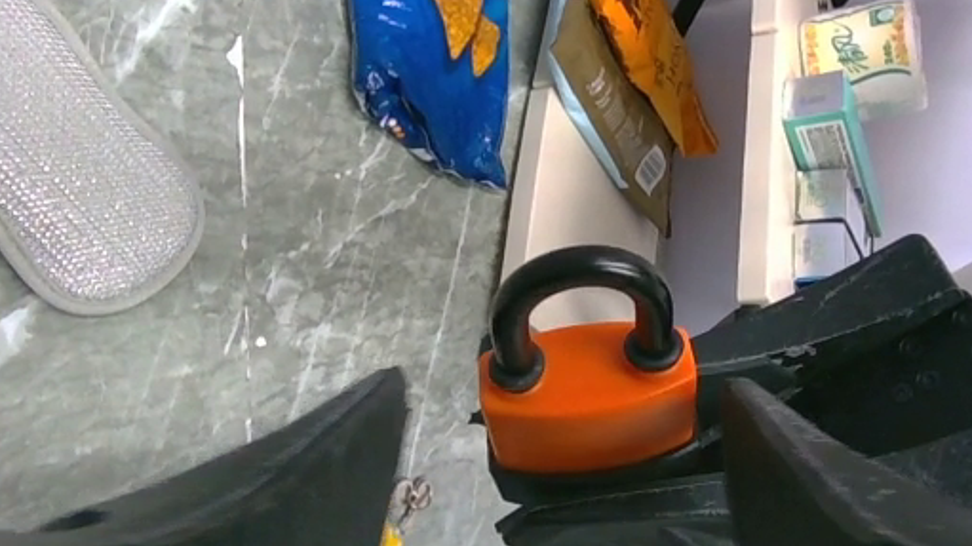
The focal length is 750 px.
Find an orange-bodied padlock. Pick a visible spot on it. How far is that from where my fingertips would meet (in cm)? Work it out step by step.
Where the fingertips would meet: at (563, 388), depth ~ 14.9 cm
Orange-bodied padlock: at (588, 398), depth ~ 13.8 cm
Forward = object depth - fingertip depth = 13.8 - 14.9 = -1.1 cm
Right of the fingertips ~ 0.5 cm
Down from the fingertips ~ 0.1 cm
Straight-line distance = sqrt(forward**2 + right**2 + down**2) = sqrt((-1.1)**2 + 0.5**2 + 0.1**2) = 1.2 cm
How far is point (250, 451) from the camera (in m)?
0.099
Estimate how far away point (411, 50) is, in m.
0.490
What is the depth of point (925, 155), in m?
0.837
